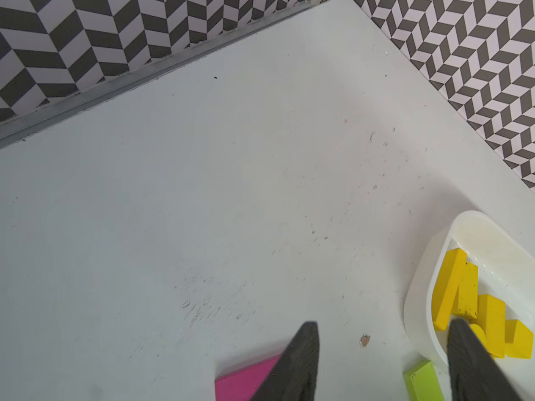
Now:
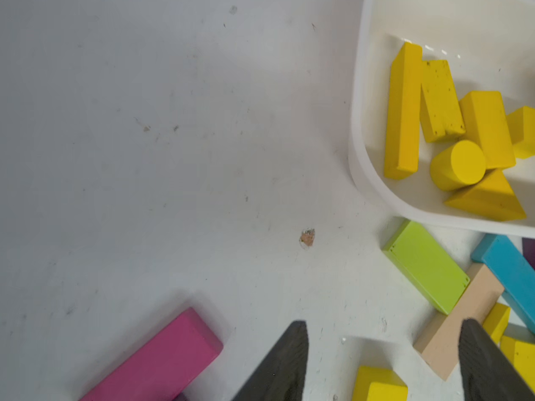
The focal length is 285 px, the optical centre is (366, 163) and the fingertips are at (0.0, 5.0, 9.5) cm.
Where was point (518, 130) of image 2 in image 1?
[510, 334]
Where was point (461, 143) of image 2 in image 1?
[474, 325]
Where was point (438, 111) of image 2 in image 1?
[464, 296]
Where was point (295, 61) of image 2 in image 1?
[394, 228]
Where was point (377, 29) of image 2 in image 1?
[450, 235]
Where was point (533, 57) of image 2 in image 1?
[532, 293]
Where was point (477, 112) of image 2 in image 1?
[488, 309]
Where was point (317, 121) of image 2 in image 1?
[394, 267]
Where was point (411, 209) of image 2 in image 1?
[441, 351]
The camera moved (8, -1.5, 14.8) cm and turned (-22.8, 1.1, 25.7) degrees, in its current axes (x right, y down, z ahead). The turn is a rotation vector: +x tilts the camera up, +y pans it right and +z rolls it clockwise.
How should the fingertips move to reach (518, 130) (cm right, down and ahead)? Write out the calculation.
Match in image 1: (510, 334)
Lens distortion: small, but non-square pixels can throw off triangulation
Depth ≈ 23.7 cm
Right of the camera ≈ 12.5 cm
Down from the camera ≈ -2.6 cm
Offset = (right, down, depth) - fingertips = (12.5, -2.6, 23.7) - (0.0, 5.0, 9.5) = (12.5, -7.6, 14.2) cm
If I closed now, would that point be between the fingertips? no
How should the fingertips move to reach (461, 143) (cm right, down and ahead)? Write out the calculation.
Match in image 1: (474, 325)
Lens distortion: small, but non-square pixels can throw off triangulation
Depth ≈ 21.2 cm
Right of the camera = (x - centre x) · depth / focal length = (461 - 366) · 21.2 / 285 = 7.1 cm
Down from the camera = (y - centre y) · depth / focal length = (143 - 163) · 21.2 / 285 = -1.5 cm
Offset = (right, down, depth) - fingertips = (7.1, -1.5, 21.2) - (0.0, 5.0, 9.5) = (7.1, -6.5, 11.7) cm
If I closed now, would that point be between the fingertips? no
